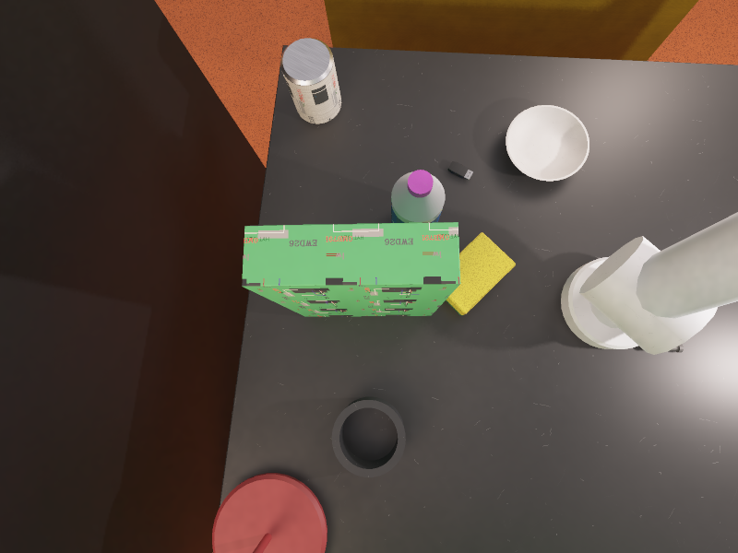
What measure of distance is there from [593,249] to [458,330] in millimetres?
233

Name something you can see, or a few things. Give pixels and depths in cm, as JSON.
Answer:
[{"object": "box", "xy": [353, 267], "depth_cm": 37.4}, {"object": "can", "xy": [312, 79], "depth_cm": 60.2}, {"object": "bottle", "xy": [417, 198], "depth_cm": 53.3}, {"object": "sponge", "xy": [479, 273], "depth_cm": 61.6}]

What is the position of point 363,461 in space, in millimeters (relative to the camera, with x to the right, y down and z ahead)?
(-8, 253, 603)

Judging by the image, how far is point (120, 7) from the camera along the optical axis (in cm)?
60.5

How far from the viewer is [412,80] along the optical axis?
716 millimetres

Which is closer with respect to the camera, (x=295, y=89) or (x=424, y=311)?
(x=424, y=311)

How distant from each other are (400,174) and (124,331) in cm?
48.6

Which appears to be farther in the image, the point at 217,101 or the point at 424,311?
the point at 217,101

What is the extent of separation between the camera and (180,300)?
0.837 m

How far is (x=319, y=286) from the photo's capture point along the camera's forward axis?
0.377 metres

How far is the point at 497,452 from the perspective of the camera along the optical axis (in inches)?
23.87

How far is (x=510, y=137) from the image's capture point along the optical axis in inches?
26.35

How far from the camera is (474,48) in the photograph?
1198 millimetres

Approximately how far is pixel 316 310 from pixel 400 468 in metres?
0.252

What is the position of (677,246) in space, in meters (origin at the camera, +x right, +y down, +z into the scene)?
(0.313, -0.030, 0.448)

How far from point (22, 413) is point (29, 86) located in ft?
1.178

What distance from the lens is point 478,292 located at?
2.006 feet

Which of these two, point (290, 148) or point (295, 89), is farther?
point (290, 148)
